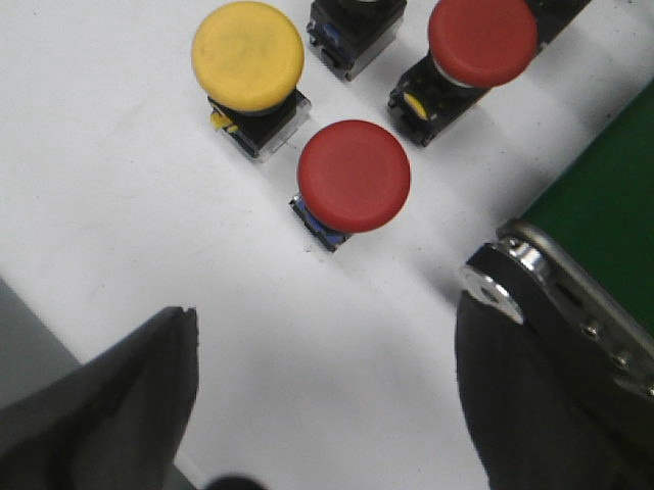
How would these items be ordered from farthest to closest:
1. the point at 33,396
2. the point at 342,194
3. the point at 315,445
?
the point at 315,445, the point at 342,194, the point at 33,396

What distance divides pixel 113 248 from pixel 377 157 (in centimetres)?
13.7

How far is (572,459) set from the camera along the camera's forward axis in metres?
0.071

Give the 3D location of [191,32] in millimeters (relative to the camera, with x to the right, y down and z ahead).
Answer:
(-67, -95, 251)

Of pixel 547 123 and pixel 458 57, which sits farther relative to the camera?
pixel 547 123

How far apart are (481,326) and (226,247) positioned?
15.5 cm

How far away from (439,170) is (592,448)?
0.628 feet

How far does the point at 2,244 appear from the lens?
9.15 inches

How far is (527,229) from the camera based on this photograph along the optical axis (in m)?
0.176

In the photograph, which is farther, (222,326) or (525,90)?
(525,90)

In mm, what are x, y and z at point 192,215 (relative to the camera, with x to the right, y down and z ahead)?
(-64, -4, 238)

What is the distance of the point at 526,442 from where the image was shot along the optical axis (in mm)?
87

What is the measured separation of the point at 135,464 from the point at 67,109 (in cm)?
20.6

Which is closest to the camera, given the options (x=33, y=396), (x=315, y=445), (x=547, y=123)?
(x=33, y=396)

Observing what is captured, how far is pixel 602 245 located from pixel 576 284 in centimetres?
1.6

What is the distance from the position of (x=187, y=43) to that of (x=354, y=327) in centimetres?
16.0

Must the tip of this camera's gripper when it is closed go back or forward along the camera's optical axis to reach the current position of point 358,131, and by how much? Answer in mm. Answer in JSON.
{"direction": "forward", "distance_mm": 54}

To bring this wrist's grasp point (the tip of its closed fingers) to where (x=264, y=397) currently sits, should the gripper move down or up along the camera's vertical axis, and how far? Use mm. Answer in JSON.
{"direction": "down", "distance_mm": 45}

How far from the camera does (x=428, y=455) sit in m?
0.228

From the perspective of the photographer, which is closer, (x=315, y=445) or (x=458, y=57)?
(x=458, y=57)

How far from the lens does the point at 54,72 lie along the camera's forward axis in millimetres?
245

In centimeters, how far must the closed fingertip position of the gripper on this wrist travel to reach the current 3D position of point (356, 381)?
12.2

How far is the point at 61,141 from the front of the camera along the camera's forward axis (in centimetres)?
24.0

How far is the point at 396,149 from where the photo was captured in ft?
0.559

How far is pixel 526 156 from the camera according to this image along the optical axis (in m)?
0.251

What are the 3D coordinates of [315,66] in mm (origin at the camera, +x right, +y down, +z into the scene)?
(-6, -79, 252)

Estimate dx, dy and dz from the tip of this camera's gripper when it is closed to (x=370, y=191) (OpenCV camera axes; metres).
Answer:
(0.015, -0.044, 0.051)
